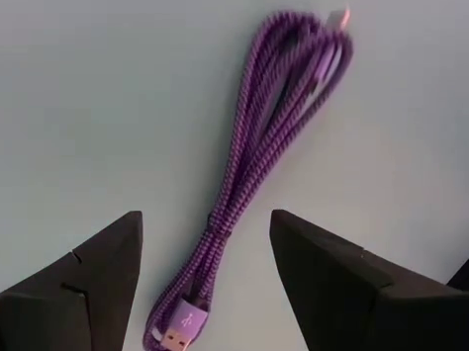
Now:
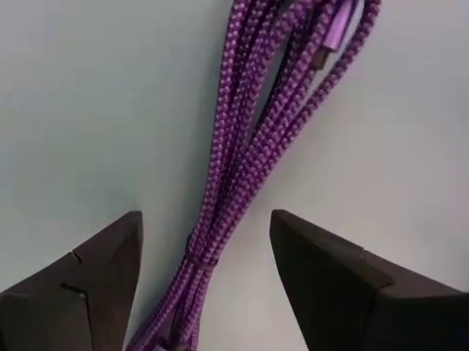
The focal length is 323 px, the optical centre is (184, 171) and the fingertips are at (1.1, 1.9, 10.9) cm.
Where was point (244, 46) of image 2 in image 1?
[257, 75]
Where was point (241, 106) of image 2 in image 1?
[253, 117]
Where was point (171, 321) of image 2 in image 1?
[192, 281]
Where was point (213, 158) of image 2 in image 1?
[231, 155]
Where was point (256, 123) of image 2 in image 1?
[264, 129]
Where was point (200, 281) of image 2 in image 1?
[217, 248]
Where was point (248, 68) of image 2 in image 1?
[260, 91]
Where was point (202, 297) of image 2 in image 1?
[218, 261]
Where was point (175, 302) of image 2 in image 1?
[197, 264]
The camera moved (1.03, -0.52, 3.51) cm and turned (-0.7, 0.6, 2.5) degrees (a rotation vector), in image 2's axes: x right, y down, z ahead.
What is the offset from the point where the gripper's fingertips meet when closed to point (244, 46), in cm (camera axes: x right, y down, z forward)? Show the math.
In image 1: (257, 75)
Lens distortion: small
Without the rotation = (257, 75) rotated by (0.7, -0.6, -2.5) degrees = (249, 68)
Shift in y = 68 - 46 = 22 px
Pixels from centre = 68 - 171 = -103 px
Depth = (focal length · move down - pixels from centre · move ahead) / shift = (323 · (-0.52) - (-103) · 3.51) / 22 = (-167.96 - (-361.53)) / 22 = 193.57 / 22 = 8.8 cm
Right of the camera = (x - centre x) · depth / focal length = (244 - 184) · 8.8 / 323 = 1.6 cm
Down from the camera = (y - centre y) · depth / focal length = (46 - 171) · 8.8 / 323 = -3.4 cm
From the fingertips = (right, down, depth) - fingertips = (1.6, -3.4, 8.8) - (1.1, 1.9, 10.9) = (0.5, -5.3, -2.1) cm
Would closing now pinch that exact spot? no
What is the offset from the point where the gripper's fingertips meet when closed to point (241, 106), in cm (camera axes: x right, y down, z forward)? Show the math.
In image 1: (253, 117)
Lens distortion: small
Without the rotation = (253, 117) rotated by (0.7, -0.6, -2.5) degrees = (247, 110)
Shift in x = 247 - 241 = 6 px, too small to triangulate
Estimated depth ≈ 9.6 cm
Right of the camera = (x - centre x) · depth / focal length = (241 - 184) · 9.6 / 323 = 1.7 cm
Down from the camera = (y - centre y) · depth / focal length = (106 - 171) · 9.6 / 323 = -1.9 cm
From the fingertips = (right, down, depth) - fingertips = (1.7, -1.9, 9.6) - (1.1, 1.9, 10.9) = (0.6, -3.8, -1.3) cm
Would closing now pinch that exact spot? no
